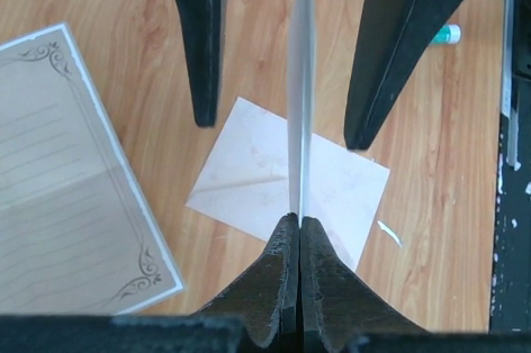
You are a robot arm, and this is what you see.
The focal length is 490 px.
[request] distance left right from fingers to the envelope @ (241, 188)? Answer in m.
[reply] 0.055 meters left
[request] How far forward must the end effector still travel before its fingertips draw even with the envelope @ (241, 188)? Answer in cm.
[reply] 17.8 centimeters
